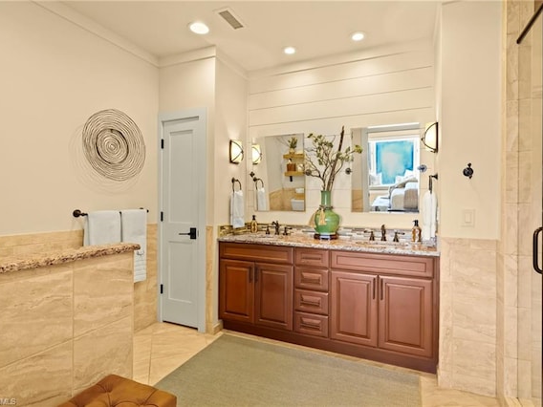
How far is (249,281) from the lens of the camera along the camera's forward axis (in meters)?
3.04

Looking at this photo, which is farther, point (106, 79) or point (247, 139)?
point (247, 139)

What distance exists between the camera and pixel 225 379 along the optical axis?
2.31 m

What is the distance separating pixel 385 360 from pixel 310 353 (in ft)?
2.08

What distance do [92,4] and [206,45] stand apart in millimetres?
989

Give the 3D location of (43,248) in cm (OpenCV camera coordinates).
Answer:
(-172, 34, 237)

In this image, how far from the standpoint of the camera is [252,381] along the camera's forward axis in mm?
2283

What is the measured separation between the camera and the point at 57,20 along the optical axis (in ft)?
8.15

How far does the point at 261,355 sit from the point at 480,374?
1.65 m

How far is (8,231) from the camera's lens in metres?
2.17

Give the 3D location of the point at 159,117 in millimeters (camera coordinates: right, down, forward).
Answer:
(-1221, -934, 3387)

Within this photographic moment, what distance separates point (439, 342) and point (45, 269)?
2.50m

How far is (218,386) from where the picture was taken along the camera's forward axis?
223cm

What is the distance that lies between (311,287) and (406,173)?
4.71 ft

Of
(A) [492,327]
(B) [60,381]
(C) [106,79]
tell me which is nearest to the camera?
(B) [60,381]

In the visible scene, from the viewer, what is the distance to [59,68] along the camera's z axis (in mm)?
2499

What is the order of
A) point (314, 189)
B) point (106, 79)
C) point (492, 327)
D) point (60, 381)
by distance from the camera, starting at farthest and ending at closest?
point (314, 189)
point (106, 79)
point (492, 327)
point (60, 381)

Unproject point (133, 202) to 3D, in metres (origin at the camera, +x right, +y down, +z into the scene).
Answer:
(-1.38, -0.02, 3.13)

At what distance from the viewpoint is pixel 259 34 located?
2870mm

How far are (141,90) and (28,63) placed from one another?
103 centimetres

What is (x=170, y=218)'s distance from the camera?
3.35 meters

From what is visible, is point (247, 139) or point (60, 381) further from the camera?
point (247, 139)
